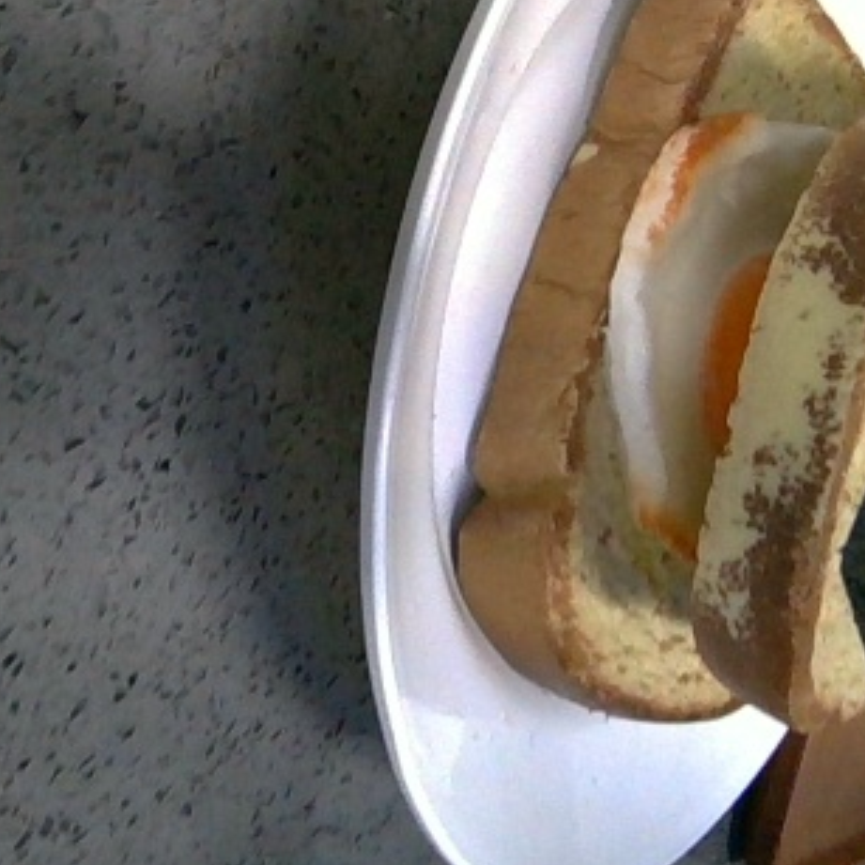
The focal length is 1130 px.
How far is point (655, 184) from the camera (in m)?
0.189
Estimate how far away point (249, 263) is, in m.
0.163
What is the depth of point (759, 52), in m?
0.198
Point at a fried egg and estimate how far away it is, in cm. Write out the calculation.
Location: (725, 187)
Edge pixels: (628, 488), (750, 116)
Size in the image = sqrt((750 - 628)**2 + (488 - 116)**2) = 391 px
Physical size ~ 6.8 cm
Distance from the camera = focal length * physical size / size in the image = 1130 * 6.8 / 391 = 19.7 cm
